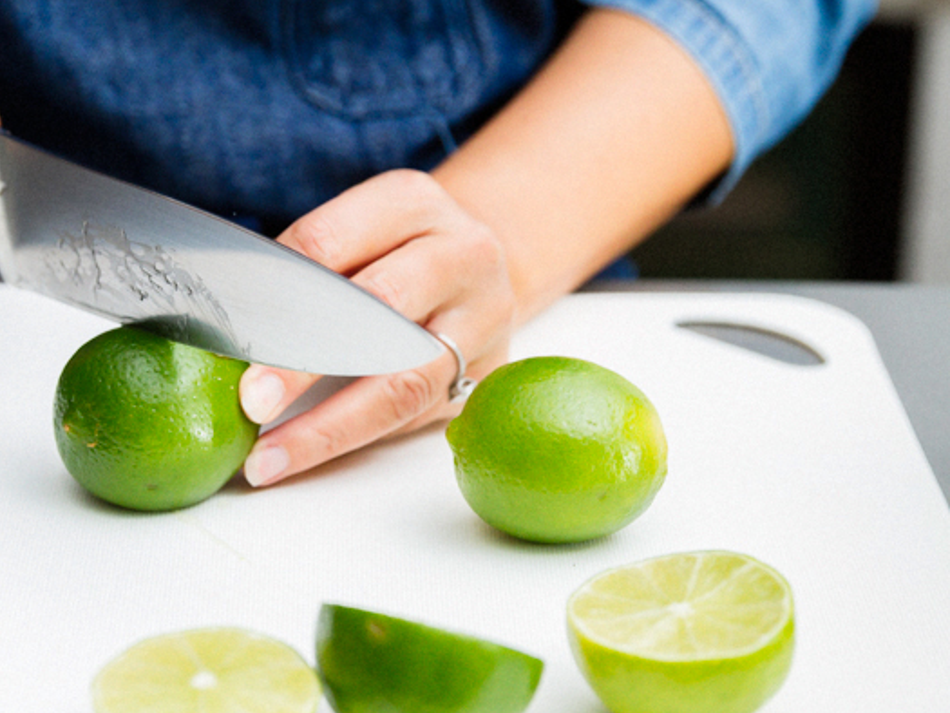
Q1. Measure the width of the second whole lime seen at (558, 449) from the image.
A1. My estimate is 5 cm.

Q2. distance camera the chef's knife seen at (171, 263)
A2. Approximately 61 cm.

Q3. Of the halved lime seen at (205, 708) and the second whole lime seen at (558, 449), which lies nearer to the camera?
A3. That's the halved lime.

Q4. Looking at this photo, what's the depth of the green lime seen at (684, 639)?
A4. Its depth is about 50 cm.

